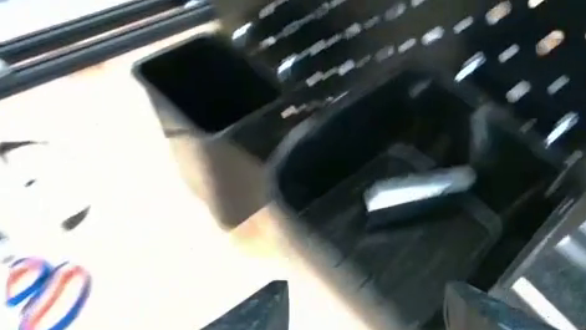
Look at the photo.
end effector to the small black bin near <418, 123> axial (mm): 125
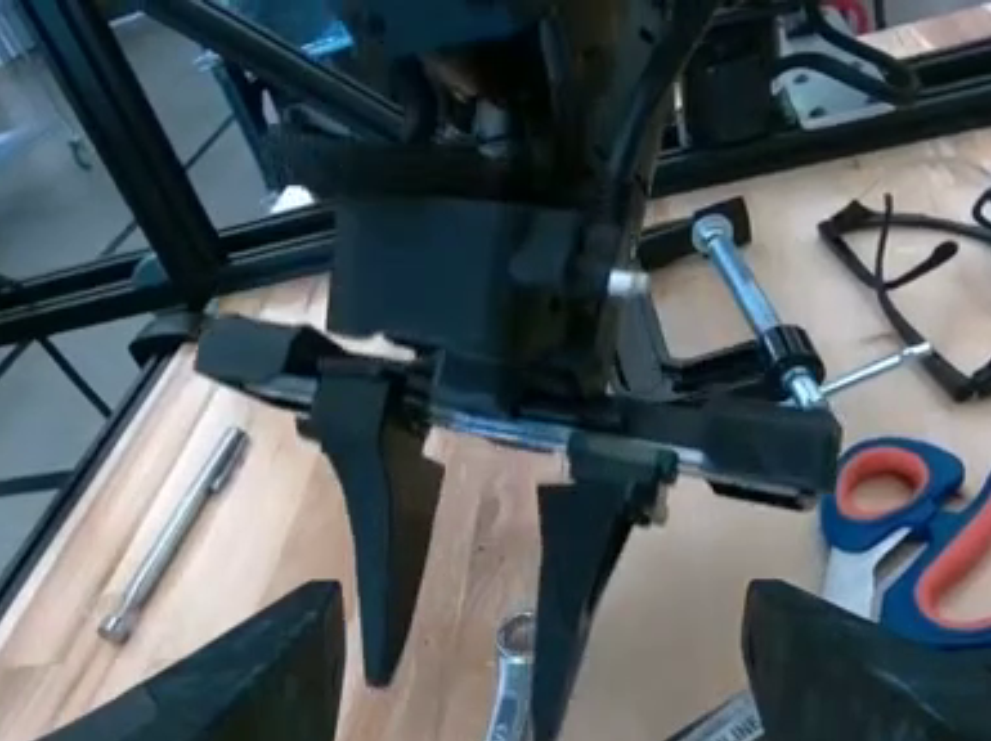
end effector to the silver wrench near <513, 639> axial (mm): 151
